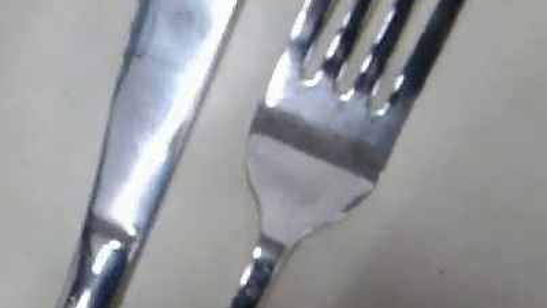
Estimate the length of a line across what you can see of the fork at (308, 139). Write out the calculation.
Actual size ≈ 2.5 cm
Endpoints: (255, 113), (381, 174)
Size in pixels = sqrt((381 - 255)^2 + (174 - 113)^2) = 140 px
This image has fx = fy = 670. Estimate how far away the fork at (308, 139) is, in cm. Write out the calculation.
Depth = focal length * actual size / size in pixels = 670 * 2.5 / 140 = 12.0 cm
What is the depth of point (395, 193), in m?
0.122
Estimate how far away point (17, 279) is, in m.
0.133
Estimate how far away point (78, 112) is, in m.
0.128
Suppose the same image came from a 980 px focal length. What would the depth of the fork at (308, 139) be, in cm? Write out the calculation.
Depth = focal length * actual size / size in pixels = 980 * 2.5 / 140 = 17.5 cm
